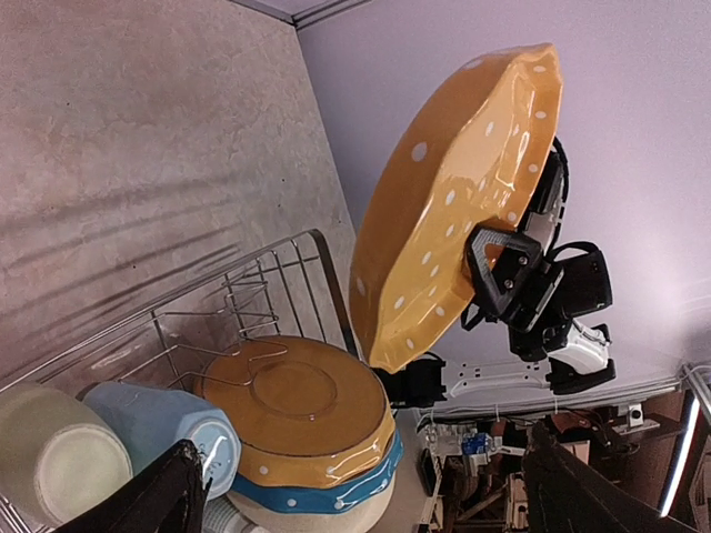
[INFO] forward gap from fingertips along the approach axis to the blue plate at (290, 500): 9.7 centimeters
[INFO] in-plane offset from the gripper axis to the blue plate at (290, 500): 5.2 centimeters left and 19.3 centimeters down
